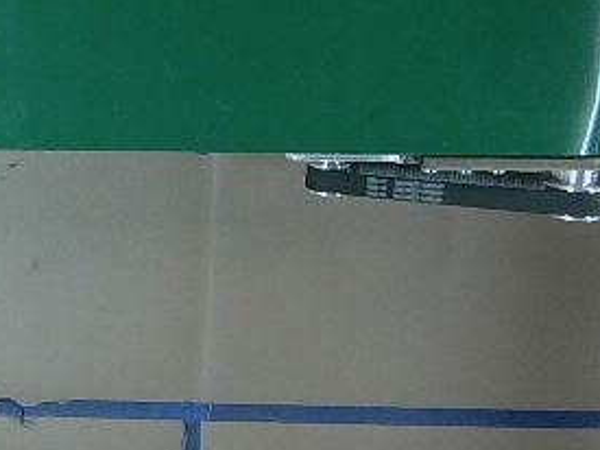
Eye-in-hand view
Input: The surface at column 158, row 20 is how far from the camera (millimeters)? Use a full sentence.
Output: From where the picture was taken, the surface at column 158, row 20 is about 391 mm away.
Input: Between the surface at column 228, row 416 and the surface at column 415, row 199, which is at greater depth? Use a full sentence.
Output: Out of the surface at column 228, row 416 and the surface at column 415, row 199, the one further from the camera is the surface at column 228, row 416.
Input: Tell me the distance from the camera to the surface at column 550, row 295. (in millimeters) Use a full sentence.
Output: Along the camera's viewing axis, the surface at column 550, row 295 is 537 mm out.
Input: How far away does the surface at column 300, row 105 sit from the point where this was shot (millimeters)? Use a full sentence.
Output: Along the camera's viewing axis, the surface at column 300, row 105 is 411 mm out.
